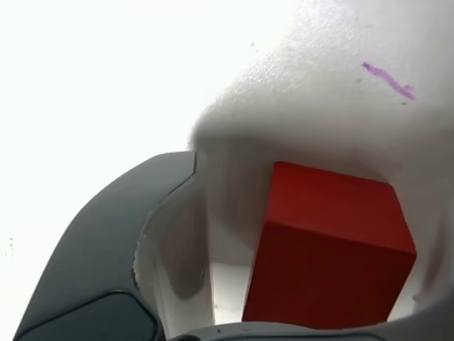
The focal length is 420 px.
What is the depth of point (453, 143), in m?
0.129
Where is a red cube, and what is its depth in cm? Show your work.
Position in the image: (335, 259)
Endpoints: (260, 240), (409, 271)
Span in pixels = √((409 - 260)² + (271 - 240)²) = 152 px
True span ≈ 4.0 cm
Depth = focal length · true span / span in pixels = 420 · 4.0 / 152 = 11.1 cm
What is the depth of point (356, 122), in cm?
13.3
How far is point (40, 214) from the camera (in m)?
0.183
